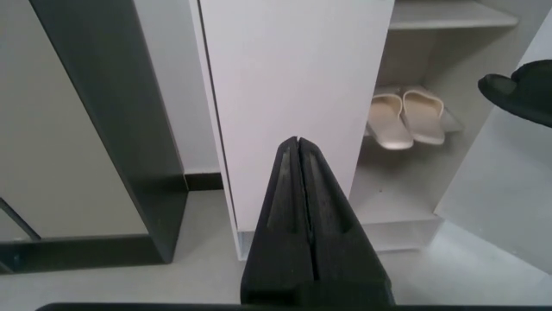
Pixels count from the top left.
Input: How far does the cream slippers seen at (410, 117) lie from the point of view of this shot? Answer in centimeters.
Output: Looks like 56.1 centimeters.
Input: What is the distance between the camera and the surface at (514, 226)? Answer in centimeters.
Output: That's 54.1 centimeters.
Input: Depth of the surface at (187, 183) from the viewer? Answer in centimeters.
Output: Around 88.1 centimeters.
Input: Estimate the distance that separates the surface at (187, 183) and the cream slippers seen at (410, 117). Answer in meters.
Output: My estimate is 0.641 meters.
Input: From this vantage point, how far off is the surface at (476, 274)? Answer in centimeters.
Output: I'd estimate 71.1 centimeters.
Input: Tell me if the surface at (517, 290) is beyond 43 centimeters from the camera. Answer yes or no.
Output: yes
